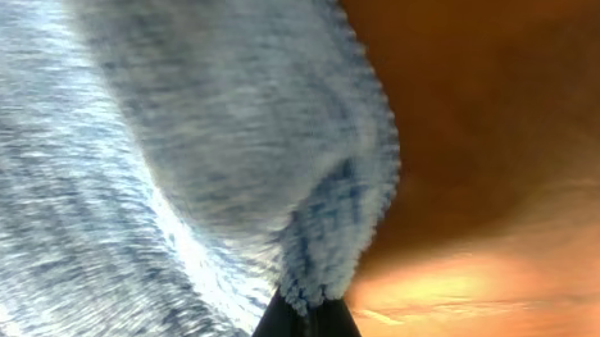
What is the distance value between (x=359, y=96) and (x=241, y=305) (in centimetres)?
5.7

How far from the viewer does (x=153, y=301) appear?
11.0cm

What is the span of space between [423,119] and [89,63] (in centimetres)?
6.5

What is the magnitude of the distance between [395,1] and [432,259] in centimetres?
5.2

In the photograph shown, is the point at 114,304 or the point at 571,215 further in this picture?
the point at 114,304

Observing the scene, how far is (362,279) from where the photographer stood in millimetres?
97

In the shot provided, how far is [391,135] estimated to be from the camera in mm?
72

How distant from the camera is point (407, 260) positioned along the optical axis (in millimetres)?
89

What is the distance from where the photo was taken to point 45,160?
10.0cm

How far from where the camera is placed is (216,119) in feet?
0.258

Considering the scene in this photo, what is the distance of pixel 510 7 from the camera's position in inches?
2.21

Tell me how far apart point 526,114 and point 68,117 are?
0.091m

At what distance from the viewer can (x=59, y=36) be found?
0.082 m

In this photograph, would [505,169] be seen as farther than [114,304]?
No

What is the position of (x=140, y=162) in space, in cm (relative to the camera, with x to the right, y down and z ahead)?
(-3.4, -0.1, 9.0)

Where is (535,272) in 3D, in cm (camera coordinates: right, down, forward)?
(4.5, 2.0, 8.0)

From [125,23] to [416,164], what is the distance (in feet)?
0.193

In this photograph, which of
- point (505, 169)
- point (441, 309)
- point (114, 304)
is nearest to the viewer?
point (505, 169)

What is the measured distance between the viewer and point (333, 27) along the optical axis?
0.212ft

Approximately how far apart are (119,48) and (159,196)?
0.032m

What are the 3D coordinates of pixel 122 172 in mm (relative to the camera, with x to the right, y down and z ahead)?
(-40, 1, 94)

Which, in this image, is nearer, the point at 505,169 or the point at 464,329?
the point at 505,169

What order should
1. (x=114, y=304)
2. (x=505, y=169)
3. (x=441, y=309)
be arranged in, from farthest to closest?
(x=114, y=304)
(x=441, y=309)
(x=505, y=169)
